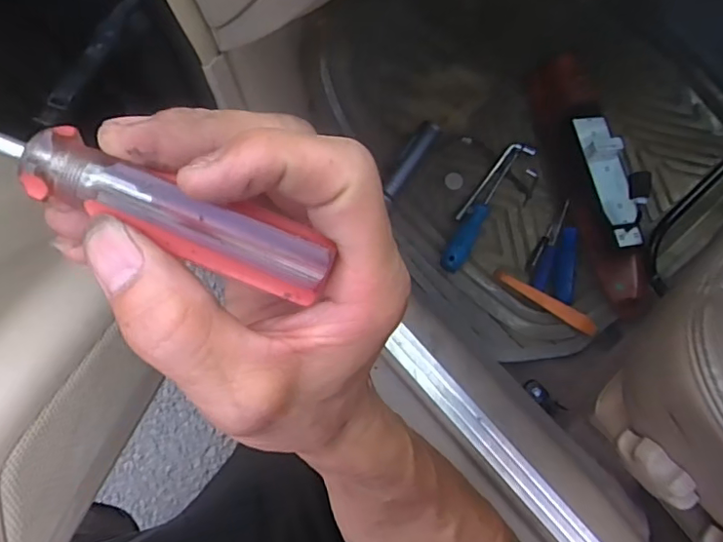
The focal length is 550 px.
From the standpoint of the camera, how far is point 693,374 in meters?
0.363

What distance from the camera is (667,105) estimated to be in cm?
69.0

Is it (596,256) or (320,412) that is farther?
(596,256)

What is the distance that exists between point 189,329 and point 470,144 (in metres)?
0.605

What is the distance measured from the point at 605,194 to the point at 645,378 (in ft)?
0.875

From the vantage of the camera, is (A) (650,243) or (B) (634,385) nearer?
(B) (634,385)

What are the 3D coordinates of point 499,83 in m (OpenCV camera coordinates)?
(0.188, -0.256, 0.730)

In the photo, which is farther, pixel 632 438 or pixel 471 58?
pixel 471 58

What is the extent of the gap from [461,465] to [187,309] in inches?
16.90

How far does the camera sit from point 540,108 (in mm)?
690

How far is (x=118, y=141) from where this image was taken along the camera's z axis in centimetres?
14.6

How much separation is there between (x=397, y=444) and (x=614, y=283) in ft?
1.509

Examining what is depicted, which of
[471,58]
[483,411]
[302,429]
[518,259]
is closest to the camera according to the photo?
[302,429]

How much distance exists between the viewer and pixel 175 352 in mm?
150

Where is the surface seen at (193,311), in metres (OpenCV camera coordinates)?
(-0.045, 0.011, 0.151)

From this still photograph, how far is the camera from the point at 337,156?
147mm

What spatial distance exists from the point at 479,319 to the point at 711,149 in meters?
0.402

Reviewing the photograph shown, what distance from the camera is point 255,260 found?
154 millimetres

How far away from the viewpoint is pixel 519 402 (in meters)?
0.539

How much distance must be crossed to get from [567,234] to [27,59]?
0.546 metres

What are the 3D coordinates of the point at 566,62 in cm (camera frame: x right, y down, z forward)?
(25.1, -25.5, 65.1)

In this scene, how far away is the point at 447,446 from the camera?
0.521m

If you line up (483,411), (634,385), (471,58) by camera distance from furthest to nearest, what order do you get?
(471,58) → (483,411) → (634,385)
